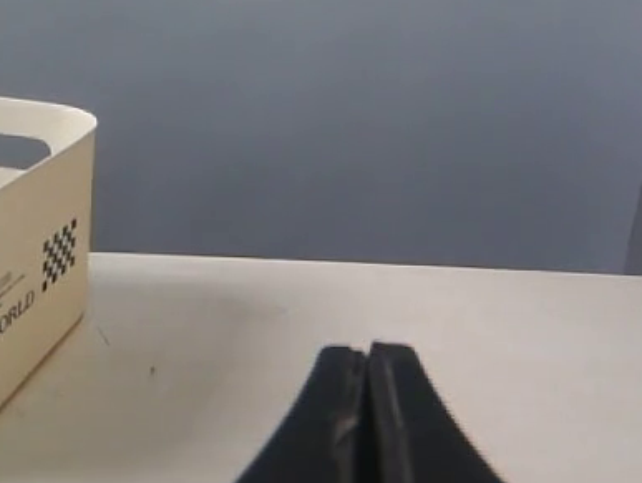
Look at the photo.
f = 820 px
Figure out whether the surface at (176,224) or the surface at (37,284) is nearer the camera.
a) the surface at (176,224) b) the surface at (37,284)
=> b
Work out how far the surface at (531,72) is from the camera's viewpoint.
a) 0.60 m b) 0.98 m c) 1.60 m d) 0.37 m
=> b
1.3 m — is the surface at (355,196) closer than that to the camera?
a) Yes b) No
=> a
